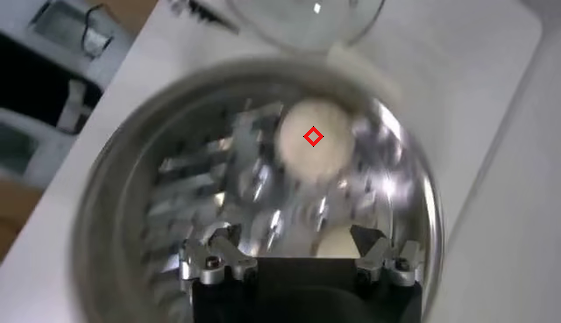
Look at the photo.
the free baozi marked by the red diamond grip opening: 0.08 m
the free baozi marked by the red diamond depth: 0.27 m
